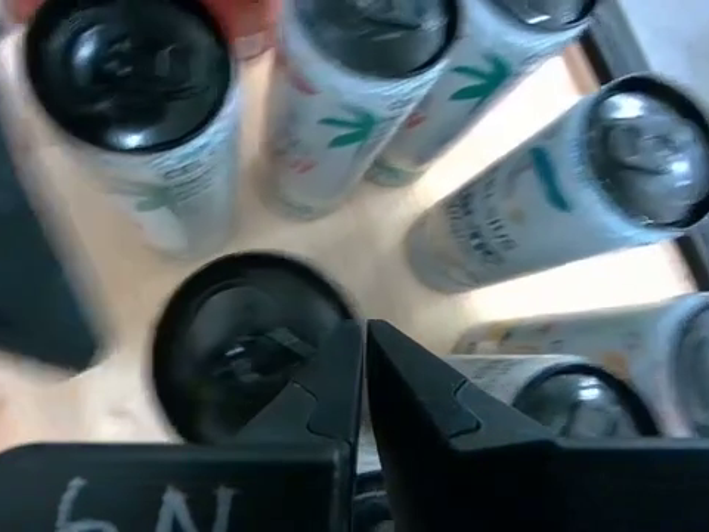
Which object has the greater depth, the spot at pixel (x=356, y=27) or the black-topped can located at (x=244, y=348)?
The spot at pixel (x=356, y=27)
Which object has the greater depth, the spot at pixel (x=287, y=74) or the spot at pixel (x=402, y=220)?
The spot at pixel (x=402, y=220)
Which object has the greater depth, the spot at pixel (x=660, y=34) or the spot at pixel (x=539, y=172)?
The spot at pixel (x=660, y=34)
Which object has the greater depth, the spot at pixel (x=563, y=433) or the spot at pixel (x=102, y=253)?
The spot at pixel (x=102, y=253)
